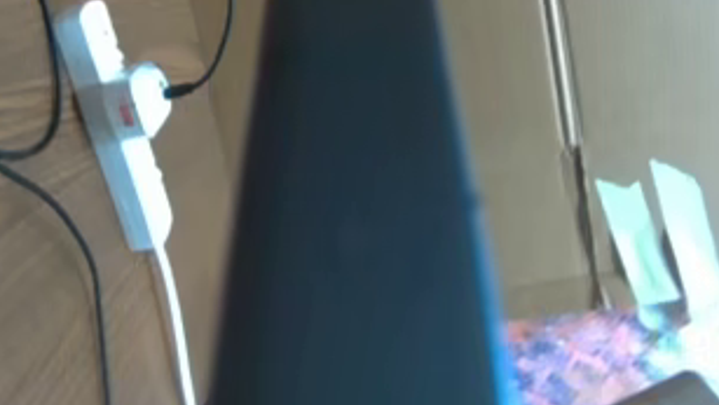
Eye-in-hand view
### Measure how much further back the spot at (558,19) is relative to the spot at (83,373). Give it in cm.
The depth of the spot at (558,19) minus the depth of the spot at (83,373) comes out to 42.6 centimeters.

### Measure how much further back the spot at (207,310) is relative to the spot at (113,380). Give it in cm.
The depth of the spot at (207,310) minus the depth of the spot at (113,380) comes out to 25.4 centimeters.

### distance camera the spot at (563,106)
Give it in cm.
From the look of it, the spot at (563,106) is 97.0 centimeters from the camera.

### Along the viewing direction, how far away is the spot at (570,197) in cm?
The spot at (570,197) sits 100.5 centimeters from the camera.

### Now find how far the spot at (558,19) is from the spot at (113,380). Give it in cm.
The real-world distance between the spot at (113,380) and the spot at (558,19) is approximately 67.0 centimeters.

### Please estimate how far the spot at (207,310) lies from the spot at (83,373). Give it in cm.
Straight-line distance, the spot at (207,310) to the spot at (83,373): 29.9 centimeters.

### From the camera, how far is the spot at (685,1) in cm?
Seen from the camera, the spot at (685,1) lies at a depth of 92.9 centimeters.

